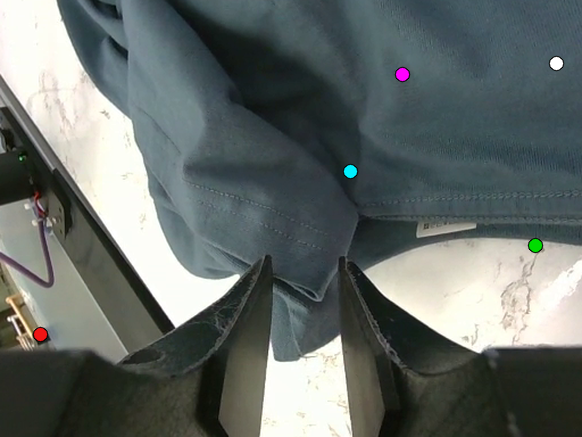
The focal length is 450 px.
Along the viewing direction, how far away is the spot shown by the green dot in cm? approximately 15.1 centimeters
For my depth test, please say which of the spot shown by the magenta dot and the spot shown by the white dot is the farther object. the spot shown by the magenta dot
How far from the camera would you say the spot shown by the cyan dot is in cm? approximately 18.5 centimeters
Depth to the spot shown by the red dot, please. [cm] approximately 92.4 centimeters
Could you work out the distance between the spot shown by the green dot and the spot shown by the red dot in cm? approximately 100.2 centimeters
